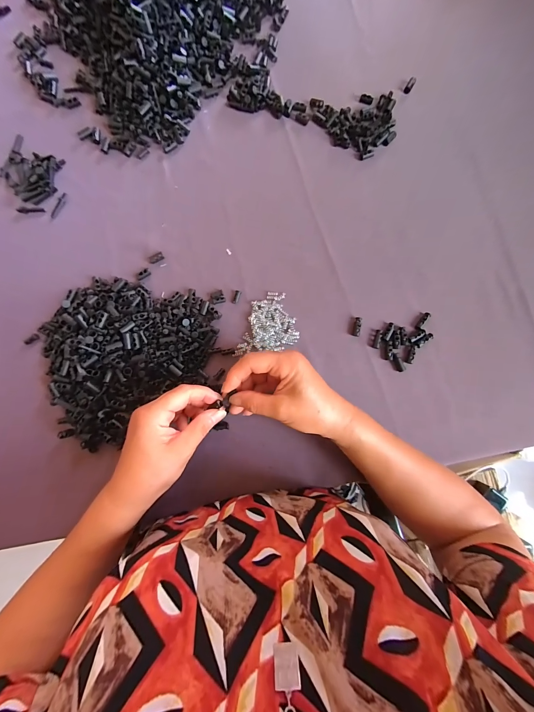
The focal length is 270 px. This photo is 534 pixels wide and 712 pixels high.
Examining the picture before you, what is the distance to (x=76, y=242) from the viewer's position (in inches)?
14.28

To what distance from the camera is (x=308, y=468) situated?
35.1cm

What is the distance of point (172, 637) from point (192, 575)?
1.45 inches

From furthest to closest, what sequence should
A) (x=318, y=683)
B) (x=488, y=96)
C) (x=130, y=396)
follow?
1. (x=488, y=96)
2. (x=130, y=396)
3. (x=318, y=683)

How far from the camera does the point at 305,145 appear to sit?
0.382 meters

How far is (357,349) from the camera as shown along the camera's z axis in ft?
1.192

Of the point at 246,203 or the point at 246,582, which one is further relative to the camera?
the point at 246,203

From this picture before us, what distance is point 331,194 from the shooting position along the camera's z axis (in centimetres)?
37.8

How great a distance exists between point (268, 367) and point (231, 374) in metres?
0.038

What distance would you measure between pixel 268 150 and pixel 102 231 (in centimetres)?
25.1

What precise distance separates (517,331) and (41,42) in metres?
0.756

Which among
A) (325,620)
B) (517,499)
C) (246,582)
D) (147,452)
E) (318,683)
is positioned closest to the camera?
(318,683)

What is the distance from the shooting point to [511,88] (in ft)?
1.466

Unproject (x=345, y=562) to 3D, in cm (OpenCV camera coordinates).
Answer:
(6.1, 16.0, 21.3)

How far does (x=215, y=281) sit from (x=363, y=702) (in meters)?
0.375

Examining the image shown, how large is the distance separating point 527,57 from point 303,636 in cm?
81.1

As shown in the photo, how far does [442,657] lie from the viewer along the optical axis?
0.534ft

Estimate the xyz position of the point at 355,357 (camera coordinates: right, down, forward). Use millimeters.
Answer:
(117, 3, 362)

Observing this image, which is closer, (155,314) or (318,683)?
(318,683)

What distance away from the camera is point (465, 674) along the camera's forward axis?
155mm

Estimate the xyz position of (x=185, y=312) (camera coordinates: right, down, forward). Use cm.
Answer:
(-10.1, -5.4, 33.9)

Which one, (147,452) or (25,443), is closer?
(147,452)

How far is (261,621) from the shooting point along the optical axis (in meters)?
0.193
